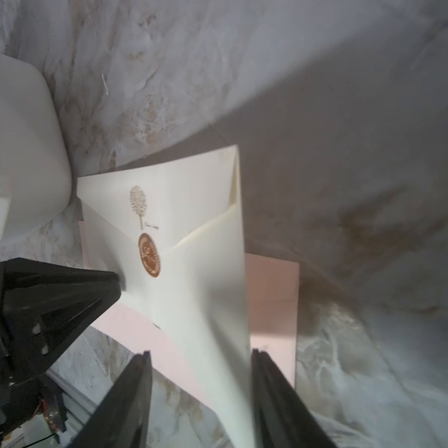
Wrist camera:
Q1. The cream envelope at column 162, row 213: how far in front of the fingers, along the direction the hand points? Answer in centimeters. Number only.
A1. 8.8

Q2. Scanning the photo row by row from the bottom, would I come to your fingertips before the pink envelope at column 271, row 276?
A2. yes

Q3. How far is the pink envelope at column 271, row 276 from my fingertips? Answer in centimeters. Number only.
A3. 5.4

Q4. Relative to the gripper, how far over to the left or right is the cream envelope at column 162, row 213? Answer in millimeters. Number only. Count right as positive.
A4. -27

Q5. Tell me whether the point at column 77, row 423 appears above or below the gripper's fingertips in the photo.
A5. below

